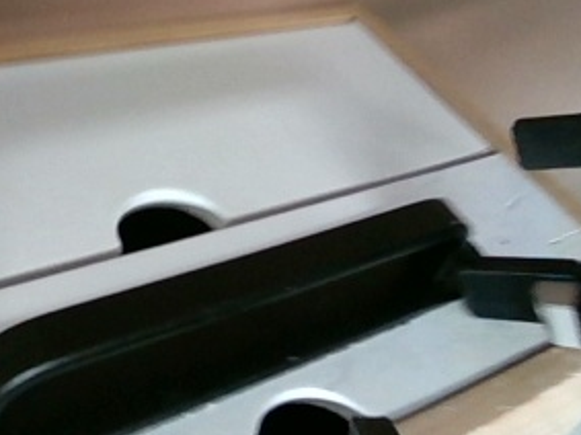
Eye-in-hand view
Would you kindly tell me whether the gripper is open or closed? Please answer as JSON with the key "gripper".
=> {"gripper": "open"}
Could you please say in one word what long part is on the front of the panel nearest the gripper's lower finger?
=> Handle
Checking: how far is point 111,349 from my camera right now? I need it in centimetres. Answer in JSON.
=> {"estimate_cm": 19.7}
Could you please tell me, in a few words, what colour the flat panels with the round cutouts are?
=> White or light grey
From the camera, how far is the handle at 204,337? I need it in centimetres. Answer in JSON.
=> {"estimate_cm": 21.7}
